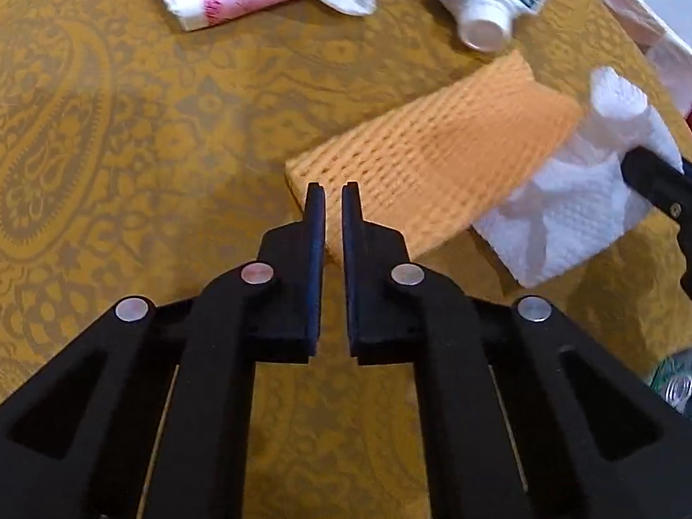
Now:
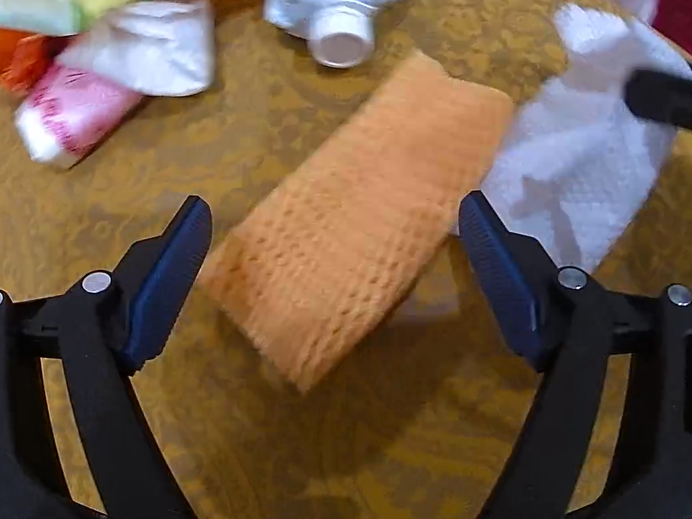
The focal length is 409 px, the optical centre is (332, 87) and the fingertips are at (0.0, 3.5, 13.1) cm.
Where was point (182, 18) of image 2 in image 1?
out of view
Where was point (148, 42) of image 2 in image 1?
out of view
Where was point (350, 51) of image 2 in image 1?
[490, 39]
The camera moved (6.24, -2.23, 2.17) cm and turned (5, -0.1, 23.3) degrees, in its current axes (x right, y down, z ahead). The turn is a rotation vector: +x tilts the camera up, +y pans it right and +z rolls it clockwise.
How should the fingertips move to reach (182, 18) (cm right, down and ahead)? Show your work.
Match in image 1: out of view, so can't triangulate
Estimated depth ≈ 18.3 cm
Right of the camera ≈ -7.1 cm
Down from the camera ≈ -3.2 cm
Offset = (right, down, depth) - fingertips = (-7.1, -3.2, 18.3) - (0.0, 3.5, 13.1) = (-7.1, -6.7, 5.2) cm
Would closing now pinch that exact spot? no
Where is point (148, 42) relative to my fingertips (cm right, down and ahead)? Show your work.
Match in image 1: out of view, so can't triangulate
Estimated depth ≈ 17.0 cm
Right of the camera ≈ -8.3 cm
Down from the camera ≈ -2.0 cm
Offset = (right, down, depth) - fingertips = (-8.3, -2.0, 17.0) - (0.0, 3.5, 13.1) = (-8.3, -5.5, 3.9) cm
Would closing now pinch that exact spot? no
